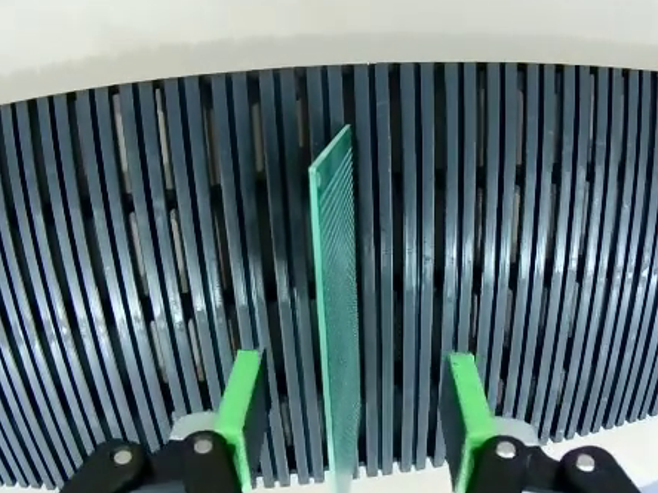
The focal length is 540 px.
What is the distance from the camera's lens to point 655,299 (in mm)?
220

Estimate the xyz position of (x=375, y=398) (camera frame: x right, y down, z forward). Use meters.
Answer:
(0.019, 0.065, 0.218)

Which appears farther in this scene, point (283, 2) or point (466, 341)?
point (466, 341)

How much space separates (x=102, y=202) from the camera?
0.177 m

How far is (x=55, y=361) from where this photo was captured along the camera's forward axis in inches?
7.72

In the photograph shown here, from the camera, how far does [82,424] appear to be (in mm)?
208

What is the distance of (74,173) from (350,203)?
99mm

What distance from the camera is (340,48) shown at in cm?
18.9

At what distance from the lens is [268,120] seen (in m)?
0.173

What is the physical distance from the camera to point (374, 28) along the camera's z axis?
187 millimetres

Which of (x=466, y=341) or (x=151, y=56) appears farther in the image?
(x=466, y=341)

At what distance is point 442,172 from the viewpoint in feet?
0.623

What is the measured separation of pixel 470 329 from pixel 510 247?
39 millimetres

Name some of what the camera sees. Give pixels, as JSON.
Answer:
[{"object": "standing BCB", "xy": [338, 277]}]

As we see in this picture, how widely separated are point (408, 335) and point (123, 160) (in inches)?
4.98

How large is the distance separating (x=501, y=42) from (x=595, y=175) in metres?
0.066

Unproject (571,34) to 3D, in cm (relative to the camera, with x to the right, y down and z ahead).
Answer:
(10.1, -8.9, 19.4)

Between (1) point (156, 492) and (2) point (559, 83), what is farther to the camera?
(2) point (559, 83)
